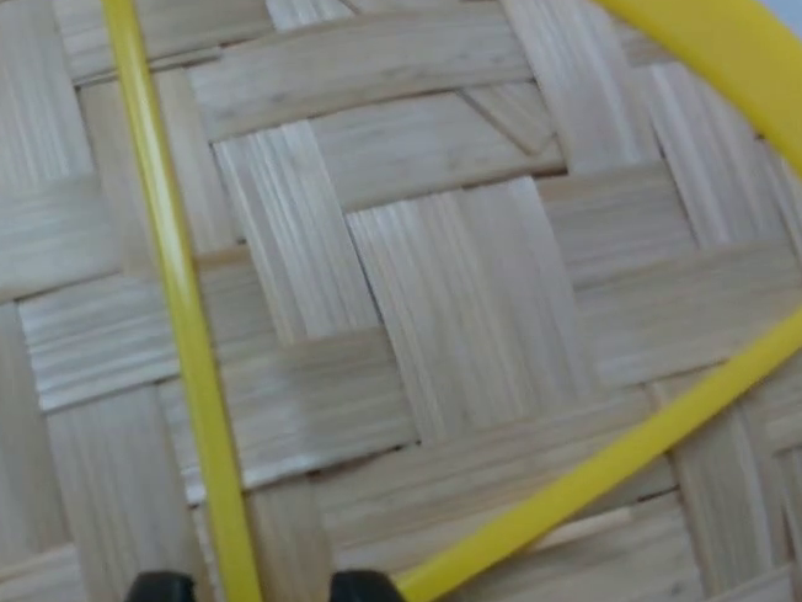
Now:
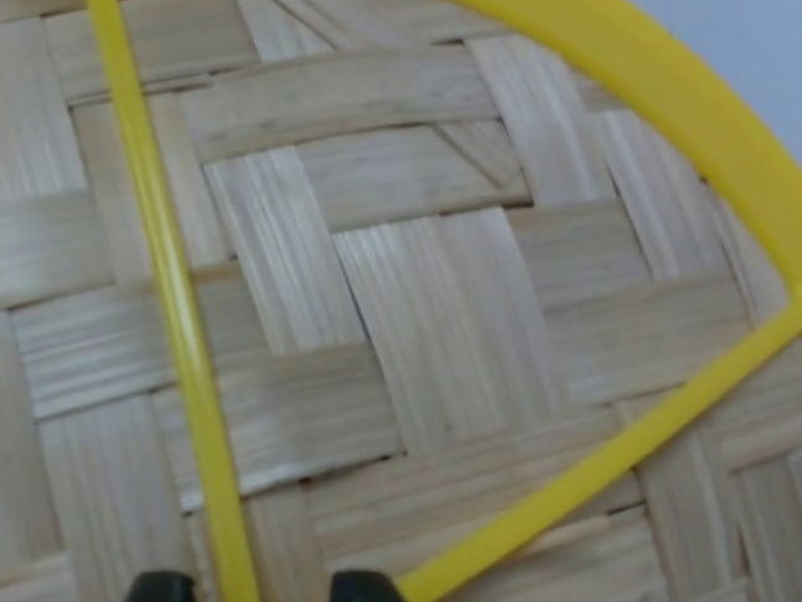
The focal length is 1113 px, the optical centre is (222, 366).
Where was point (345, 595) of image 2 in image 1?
on the gripper
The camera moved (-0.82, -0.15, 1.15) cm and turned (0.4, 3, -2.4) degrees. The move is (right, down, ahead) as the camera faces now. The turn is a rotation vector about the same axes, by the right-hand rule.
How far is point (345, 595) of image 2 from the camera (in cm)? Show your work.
Same point in image 1: it moves with the camera, so can't triangulate
Depth: about 10.7 cm
